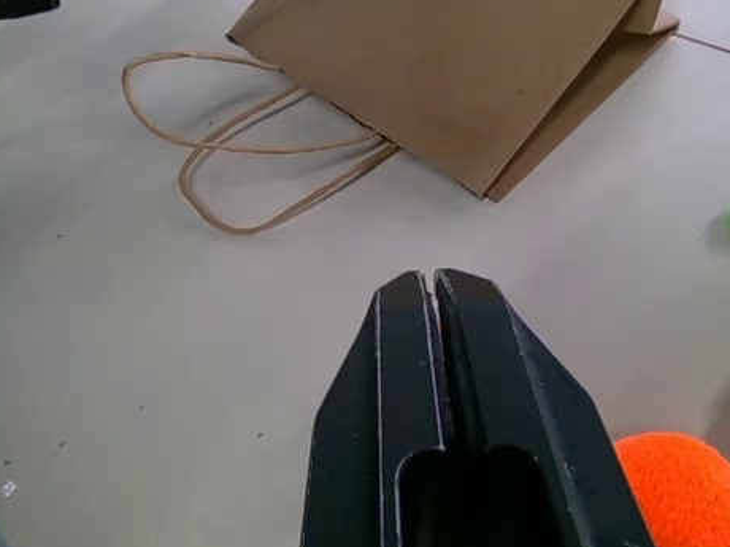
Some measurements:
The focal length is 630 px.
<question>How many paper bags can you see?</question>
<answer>One</answer>
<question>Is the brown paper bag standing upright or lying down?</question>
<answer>Lying down</answer>
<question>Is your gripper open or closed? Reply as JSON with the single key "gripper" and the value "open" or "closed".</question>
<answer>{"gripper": "closed"}</answer>
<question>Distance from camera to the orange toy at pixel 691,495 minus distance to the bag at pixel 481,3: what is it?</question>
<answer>approximately -13.8 cm</answer>
